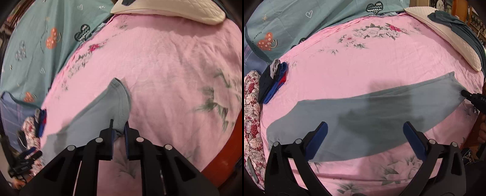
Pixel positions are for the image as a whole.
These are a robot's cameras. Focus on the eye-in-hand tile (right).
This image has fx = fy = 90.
Operator: Out of pixel <329, 123> and the pink floral bedspread near <365, 68>, which is closer in?
Robot: Pixel <329, 123>.
Operator: Pixel <313, 87> — depth? A rough figure will do.
Robot: 27 cm.
Operator: Guess how far pixel <303, 126> is from the lens. A rough figure will do.
Robot: 21 cm.
Operator: How far is pixel <399, 30> from me, looking through this camera? A rough figure will do.
Robot: 37 cm.
